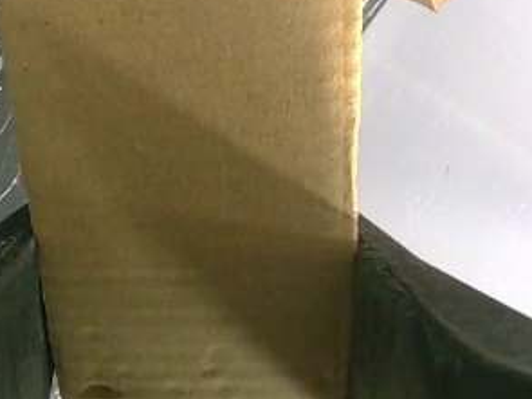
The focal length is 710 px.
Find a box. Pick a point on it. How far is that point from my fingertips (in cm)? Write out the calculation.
Where the fingertips would meet: at (196, 212), depth ≈ 14.9 cm
Box: at (179, 37), depth ≈ 10.2 cm
Ahead = object depth - fingertip depth = 10.2 - 14.9 = -4.7 cm
Right of the fingertips ≈ -0.2 cm
Down from the fingertips ≈ -3.1 cm
Distance = √(ahead² + right² + down²) = √((-4.7)² + (-0.2)² + (-3.1)²) = 5.6 cm
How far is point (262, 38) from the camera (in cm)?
10.2
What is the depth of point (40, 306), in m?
0.117
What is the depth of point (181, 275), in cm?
11.5
